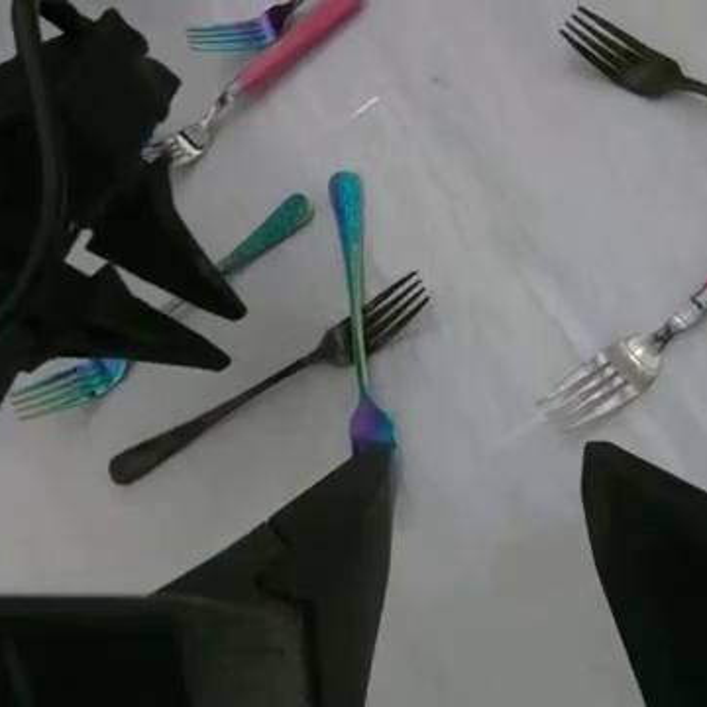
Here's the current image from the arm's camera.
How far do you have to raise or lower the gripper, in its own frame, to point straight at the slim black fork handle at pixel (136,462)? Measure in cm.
Down by 12.5 cm.

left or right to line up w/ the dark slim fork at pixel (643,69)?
Right.

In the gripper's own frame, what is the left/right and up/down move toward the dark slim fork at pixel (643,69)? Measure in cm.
Right by 10.4 cm and up by 8.1 cm.

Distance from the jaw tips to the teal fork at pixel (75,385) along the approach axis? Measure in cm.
25.0 cm.

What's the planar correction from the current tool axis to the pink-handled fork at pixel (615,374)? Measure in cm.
Right by 7.9 cm and down by 5.7 cm.

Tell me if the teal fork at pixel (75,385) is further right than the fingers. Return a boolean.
False

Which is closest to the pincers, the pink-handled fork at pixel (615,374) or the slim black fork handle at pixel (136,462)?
The pink-handled fork.

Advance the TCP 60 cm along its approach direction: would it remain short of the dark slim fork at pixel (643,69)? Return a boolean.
False

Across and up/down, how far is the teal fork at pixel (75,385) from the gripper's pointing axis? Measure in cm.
Left by 21.9 cm and down by 9.2 cm.

